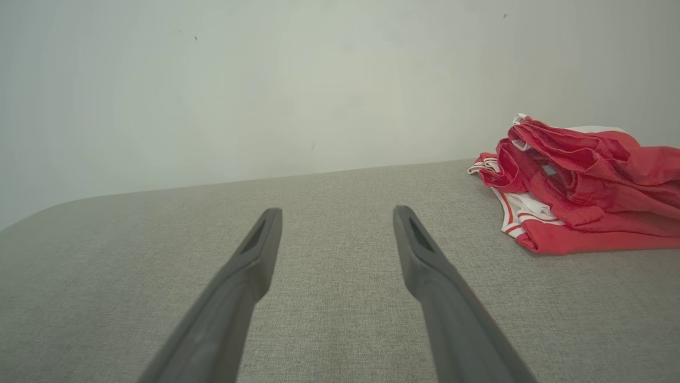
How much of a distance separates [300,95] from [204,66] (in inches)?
7.99

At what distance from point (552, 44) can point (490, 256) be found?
501mm

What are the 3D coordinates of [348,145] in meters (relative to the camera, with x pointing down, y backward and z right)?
(-0.103, -0.628, 0.021)

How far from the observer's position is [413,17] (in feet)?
1.705

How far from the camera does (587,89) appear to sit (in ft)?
1.749

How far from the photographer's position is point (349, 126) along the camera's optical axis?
2.008ft

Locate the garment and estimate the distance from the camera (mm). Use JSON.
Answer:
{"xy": [597, 192], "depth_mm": 233}

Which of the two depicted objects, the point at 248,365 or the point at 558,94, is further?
the point at 558,94

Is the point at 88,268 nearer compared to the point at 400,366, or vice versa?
the point at 400,366

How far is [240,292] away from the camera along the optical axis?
7.3cm

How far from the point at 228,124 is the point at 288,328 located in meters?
0.541

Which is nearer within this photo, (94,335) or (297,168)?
(94,335)

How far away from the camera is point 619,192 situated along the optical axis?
0.736ft

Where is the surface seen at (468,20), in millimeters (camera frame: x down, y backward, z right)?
(-310, -511, 234)

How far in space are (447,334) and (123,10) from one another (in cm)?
77.3

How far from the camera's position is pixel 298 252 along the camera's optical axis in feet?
0.909

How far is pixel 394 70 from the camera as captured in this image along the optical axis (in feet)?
1.834

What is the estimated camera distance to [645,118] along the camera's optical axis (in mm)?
539
